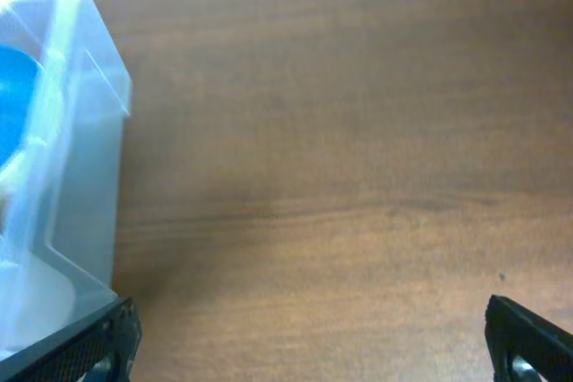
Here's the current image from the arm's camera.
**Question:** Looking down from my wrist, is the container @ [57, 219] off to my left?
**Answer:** yes

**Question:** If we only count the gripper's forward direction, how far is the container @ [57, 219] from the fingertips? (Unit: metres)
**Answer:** 0.134 metres

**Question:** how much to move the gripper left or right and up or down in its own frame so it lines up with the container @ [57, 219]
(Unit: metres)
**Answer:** 0.171 metres to the left, then 0.045 metres down

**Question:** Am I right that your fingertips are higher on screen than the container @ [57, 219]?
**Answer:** no

